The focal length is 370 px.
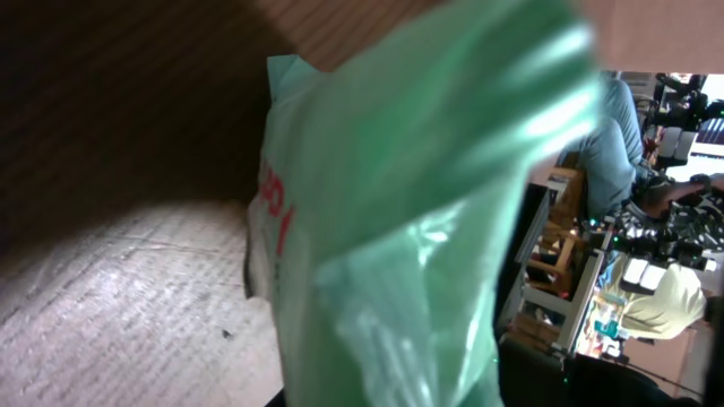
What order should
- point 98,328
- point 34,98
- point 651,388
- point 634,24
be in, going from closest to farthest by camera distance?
point 34,98 < point 98,328 < point 651,388 < point 634,24

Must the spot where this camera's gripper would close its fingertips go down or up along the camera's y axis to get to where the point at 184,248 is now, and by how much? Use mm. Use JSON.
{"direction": "up", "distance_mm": 20}

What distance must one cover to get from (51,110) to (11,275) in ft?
0.126

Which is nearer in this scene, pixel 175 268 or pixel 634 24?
pixel 175 268

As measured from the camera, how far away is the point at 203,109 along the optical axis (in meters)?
0.108

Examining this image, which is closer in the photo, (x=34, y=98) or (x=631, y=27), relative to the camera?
(x=34, y=98)

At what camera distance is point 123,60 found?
0.089 m

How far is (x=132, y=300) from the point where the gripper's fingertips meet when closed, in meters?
0.067

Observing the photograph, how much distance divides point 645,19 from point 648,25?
0.034 feet

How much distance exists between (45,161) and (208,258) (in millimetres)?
52

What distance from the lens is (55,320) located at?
0.298ft

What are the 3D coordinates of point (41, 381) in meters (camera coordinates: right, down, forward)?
(-0.082, 0.045, 0.092)

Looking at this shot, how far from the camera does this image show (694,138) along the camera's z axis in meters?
2.132

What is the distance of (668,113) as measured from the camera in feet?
7.210

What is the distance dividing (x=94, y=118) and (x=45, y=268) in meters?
0.038

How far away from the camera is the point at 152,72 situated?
0.094 metres

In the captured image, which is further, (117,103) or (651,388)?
(651,388)

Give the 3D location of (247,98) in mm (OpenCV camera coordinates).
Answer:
(-38, -34, 119)

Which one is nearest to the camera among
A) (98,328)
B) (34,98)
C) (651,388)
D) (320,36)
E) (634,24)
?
(34,98)

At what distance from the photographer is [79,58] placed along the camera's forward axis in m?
0.082

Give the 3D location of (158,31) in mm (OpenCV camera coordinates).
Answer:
(-53, -44, 93)

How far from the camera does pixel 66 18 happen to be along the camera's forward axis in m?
0.079

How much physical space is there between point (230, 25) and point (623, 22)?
2.296 feet

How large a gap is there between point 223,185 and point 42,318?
5.6 centimetres

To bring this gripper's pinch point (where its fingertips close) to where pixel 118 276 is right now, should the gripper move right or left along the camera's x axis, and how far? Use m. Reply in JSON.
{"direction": "left", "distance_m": 0.067}

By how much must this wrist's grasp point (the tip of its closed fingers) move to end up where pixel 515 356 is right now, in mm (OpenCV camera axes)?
(129, 96, 214)

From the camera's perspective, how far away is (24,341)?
0.087 metres
